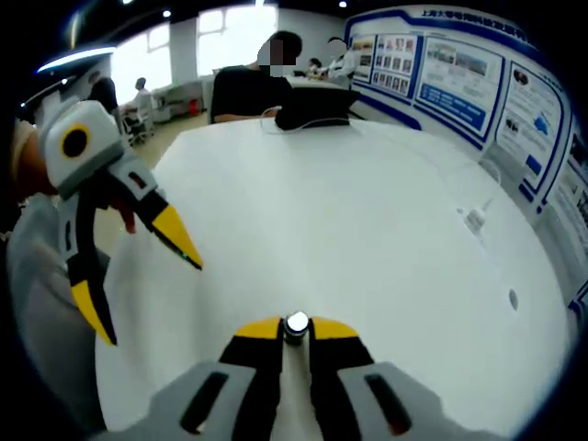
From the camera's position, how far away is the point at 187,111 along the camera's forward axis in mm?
3230

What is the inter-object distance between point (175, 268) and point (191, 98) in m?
4.565

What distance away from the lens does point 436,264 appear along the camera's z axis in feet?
0.650

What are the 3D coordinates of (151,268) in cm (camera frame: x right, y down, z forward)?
(-16.7, 4.8, 17.2)

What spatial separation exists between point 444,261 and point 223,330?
270 mm

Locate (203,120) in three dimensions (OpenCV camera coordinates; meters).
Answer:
(-1.776, -2.021, 2.962)

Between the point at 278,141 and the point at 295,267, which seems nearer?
the point at 295,267

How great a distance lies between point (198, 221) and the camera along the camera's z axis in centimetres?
22.6

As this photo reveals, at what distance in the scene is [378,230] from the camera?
9.17 inches

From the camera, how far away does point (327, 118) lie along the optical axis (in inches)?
18.88

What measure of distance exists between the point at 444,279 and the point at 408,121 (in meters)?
2.827

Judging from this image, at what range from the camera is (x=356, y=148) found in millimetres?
404

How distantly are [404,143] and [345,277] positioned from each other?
0.508 m

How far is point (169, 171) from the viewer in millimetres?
310

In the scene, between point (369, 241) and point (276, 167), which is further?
point (276, 167)

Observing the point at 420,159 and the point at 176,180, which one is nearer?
the point at 176,180

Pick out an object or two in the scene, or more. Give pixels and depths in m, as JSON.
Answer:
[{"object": "end pin", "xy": [295, 322], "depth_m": 0.106}]

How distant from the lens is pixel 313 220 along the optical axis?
23.7 centimetres
